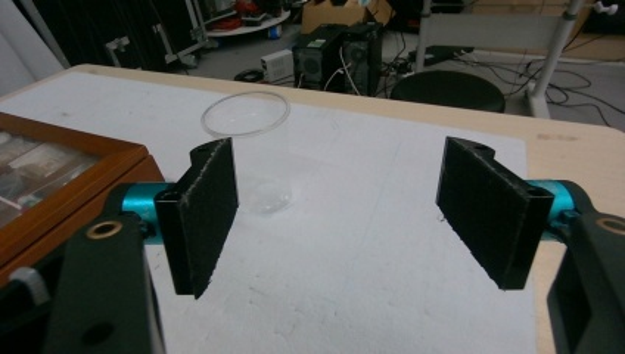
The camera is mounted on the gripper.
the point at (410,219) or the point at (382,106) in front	point at (410,219)
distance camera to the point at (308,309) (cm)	22.3
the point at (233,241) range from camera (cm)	27.5
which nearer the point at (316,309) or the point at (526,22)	point at (316,309)
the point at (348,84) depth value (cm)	174.9
